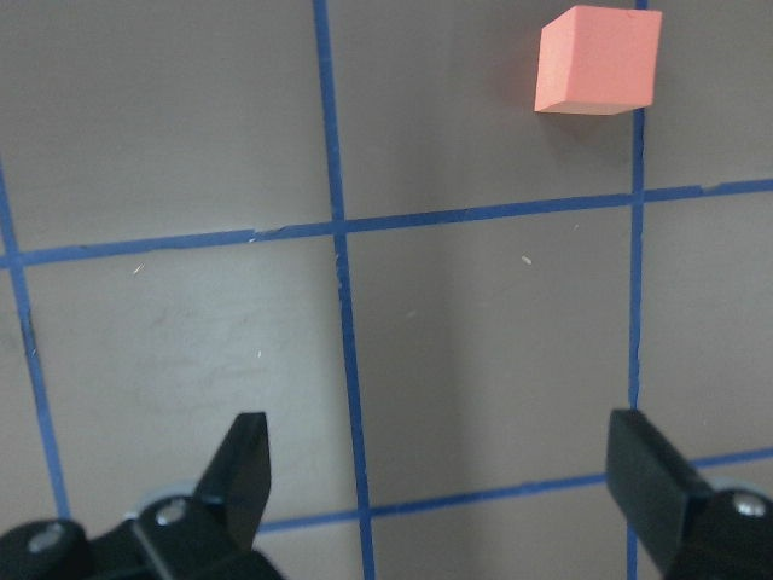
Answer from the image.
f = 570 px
> vertical offset of the orange cube from the tool axis in the gripper frame? No need to be exact. Use a full sentence.
The vertical component of the orange cube's offset from the gripper axis, in the wrist image, is 6 inches up.
> What distance along the pointing axis separates the jaws from the orange cube? No need to be exact. Use a full sentence.
The gripper's remaining advance to be level with the orange cube is 10 inches.
> Looking at the gripper, is the orange cube off to its left or its right? Use a full sentence.
From the hand's current position, the orange cube is to the right.
